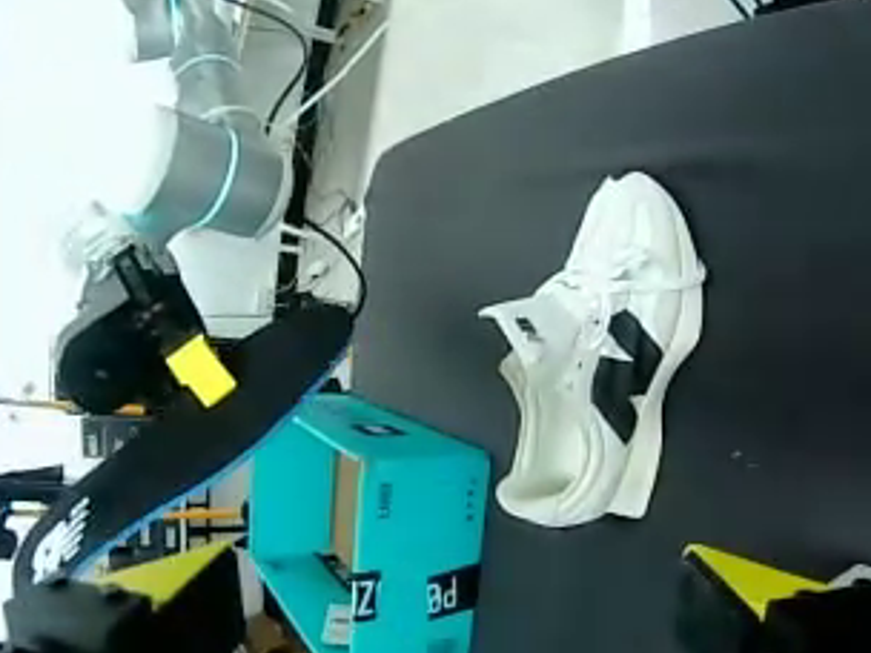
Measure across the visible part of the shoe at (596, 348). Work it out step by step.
Real span ≈ 24.0 cm
Edges: (584, 217), (612, 514)
Span in pixels = √((612 − 584)² + (514 − 217)²) = 298 px
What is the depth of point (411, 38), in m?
2.52
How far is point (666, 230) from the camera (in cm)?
43.1
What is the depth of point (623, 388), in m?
0.43
